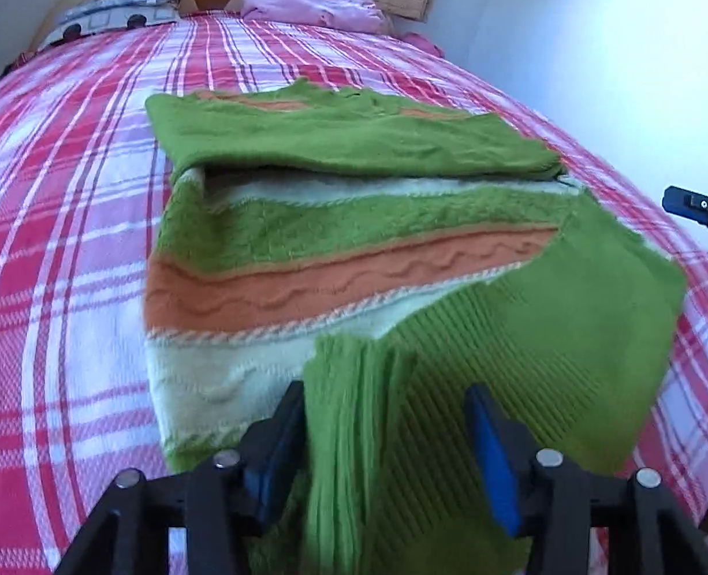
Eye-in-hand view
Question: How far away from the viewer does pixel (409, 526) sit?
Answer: ~82 millimetres

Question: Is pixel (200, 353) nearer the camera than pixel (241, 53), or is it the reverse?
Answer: pixel (200, 353)

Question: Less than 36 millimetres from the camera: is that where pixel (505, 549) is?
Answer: no

